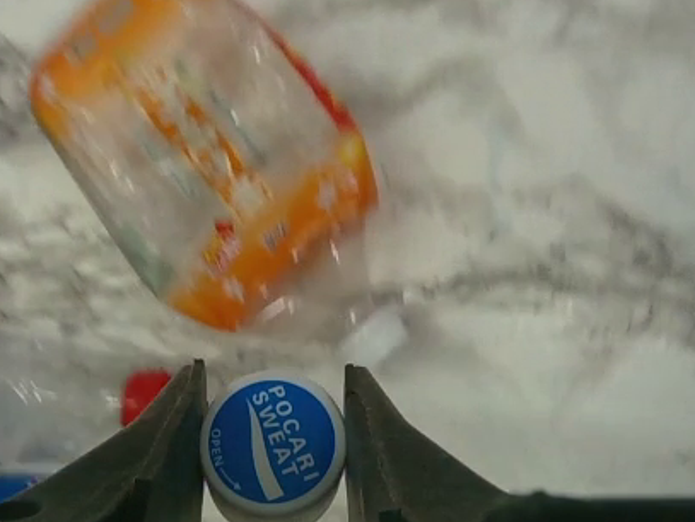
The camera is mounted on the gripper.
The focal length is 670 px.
* **range to the point at [646, 106]:** 30.9 cm
* **proximity winner the point at [216, 418] vs the point at [277, 294]:** the point at [216, 418]
* **camera depth of the point at [188, 461]:** 11.7 cm
* **the point at [262, 236] distance to camera:** 28.5 cm
* **depth of the point at [115, 326]:** 33.4 cm
* **the point at [508, 382] depth estimate:** 30.1 cm
* **line length the point at [216, 418] to the point at [262, 236]:** 16.3 cm
